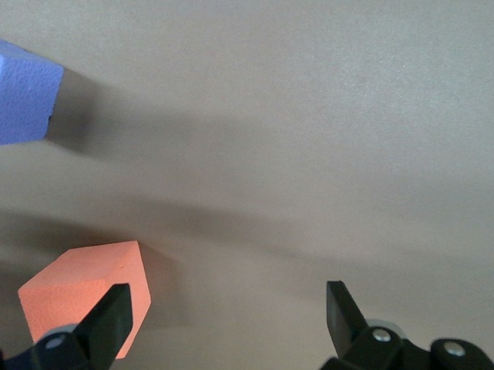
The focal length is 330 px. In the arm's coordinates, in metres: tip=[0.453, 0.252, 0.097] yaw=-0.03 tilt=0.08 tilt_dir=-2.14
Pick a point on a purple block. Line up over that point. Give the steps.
Purple block: pixel (16, 80)
Where the gripper would land: (242, 218)
Offset right in the picture ≈ -0.134 m
Offset up in the picture ≈ 0.104 m
Picture right, in the arm's axes = (cos(yaw), sin(yaw)) = (cos(-0.03), sin(-0.03)) = (1.000, -0.030)
Picture up, in the arm's axes = (-sin(yaw), cos(yaw)) = (0.030, 1.000)
Move = offset right × picture right + offset up × picture up = -0.134 × (1.000, -0.030) + 0.104 × (0.030, 1.000) = (-0.131, 0.108) m
Target = tip + move = (0.453, 0.252) + (-0.131, 0.108) = (0.322, 0.360) m
Distance to move = √((-0.131)² + 0.108²) = 0.170 m
Already lined up (within 0.02 m)? 0.170 ≥ 0.02, so no
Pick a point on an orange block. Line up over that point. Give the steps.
Orange block: pixel (56, 299)
Where the gripper would land: (242, 218)
Offset right in the picture ≈ -0.116 m
Offset up in the picture ≈ -0.032 m
Picture right, in the arm's axes = (cos(yaw), sin(yaw)) = (cos(-0.03), sin(-0.03)) = (1.000, -0.030)
Picture up, in the arm's axes = (-sin(yaw), cos(yaw)) = (0.030, 1.000)
Move = offset right × picture right + offset up × picture up = -0.116 × (1.000, -0.030) + (-0.032) × (0.030, 1.000) = (-0.117, -0.029) m
Target = tip + move = (0.453, 0.252) + (-0.117, -0.029) = (0.336, 0.223) m
Distance to move = √((-0.117)² + (-0.029)²) = 0.121 m
Already lined up (within 0.02 m)? 0.121 ≥ 0.02, so no
